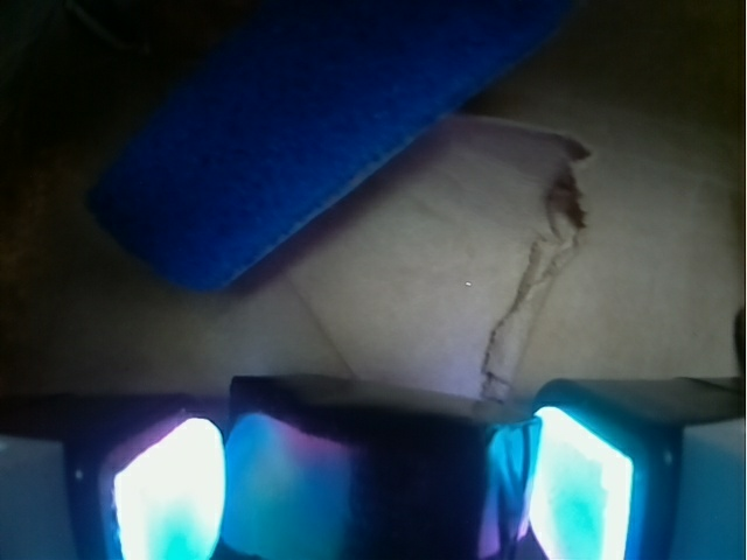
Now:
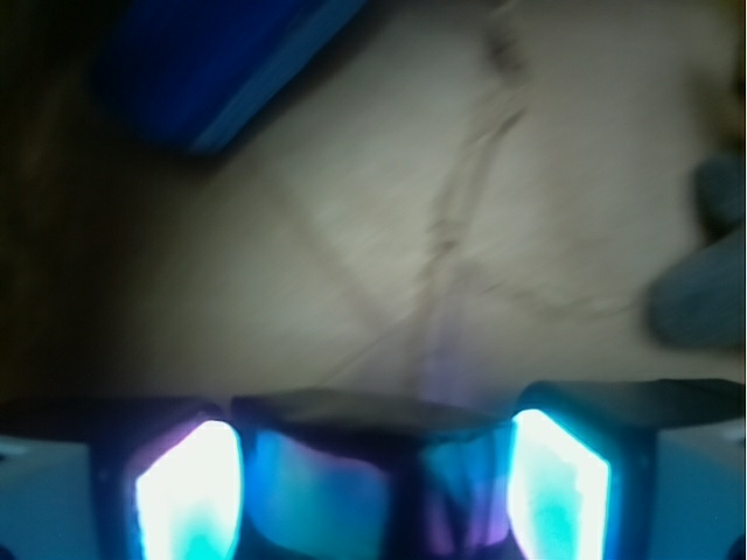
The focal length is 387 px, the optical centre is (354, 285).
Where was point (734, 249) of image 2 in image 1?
out of view
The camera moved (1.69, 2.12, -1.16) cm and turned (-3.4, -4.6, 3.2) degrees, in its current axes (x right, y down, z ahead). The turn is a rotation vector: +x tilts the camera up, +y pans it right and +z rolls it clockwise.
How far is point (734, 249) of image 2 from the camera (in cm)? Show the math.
Match in image 1: out of view, so can't triangulate
Estimated depth ≈ 6.6 cm
